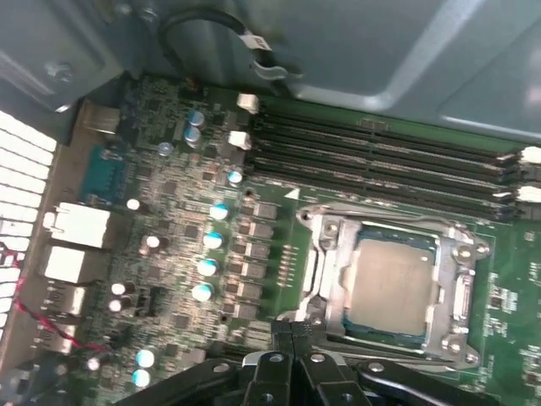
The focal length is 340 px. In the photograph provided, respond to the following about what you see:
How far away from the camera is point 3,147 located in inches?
4.81

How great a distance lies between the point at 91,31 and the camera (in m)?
0.118

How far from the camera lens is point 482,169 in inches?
7.19

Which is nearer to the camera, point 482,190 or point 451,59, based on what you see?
point 451,59

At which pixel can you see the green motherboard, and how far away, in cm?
[168,219], 18.2 cm

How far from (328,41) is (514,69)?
76mm

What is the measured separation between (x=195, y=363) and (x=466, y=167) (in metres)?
0.176

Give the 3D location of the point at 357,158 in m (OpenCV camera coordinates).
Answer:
(0.048, -0.025, 0.185)

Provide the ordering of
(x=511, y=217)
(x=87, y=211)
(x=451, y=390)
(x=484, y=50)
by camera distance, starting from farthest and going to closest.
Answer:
(x=511, y=217) > (x=87, y=211) > (x=484, y=50) > (x=451, y=390)

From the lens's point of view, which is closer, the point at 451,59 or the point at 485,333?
the point at 451,59

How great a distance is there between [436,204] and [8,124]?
0.198 m

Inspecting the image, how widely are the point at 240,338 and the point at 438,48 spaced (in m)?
0.160

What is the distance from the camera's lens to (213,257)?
178 millimetres

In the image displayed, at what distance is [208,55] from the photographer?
166 mm

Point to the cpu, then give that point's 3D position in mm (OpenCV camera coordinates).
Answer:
[393,289], at (62, 44, 168)

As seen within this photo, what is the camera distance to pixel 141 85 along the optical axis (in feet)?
0.635

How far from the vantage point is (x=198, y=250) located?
0.587 feet

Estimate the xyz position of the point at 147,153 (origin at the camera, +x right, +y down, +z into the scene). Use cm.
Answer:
(-6.9, -2.8, 18.7)

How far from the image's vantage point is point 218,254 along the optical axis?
178 mm
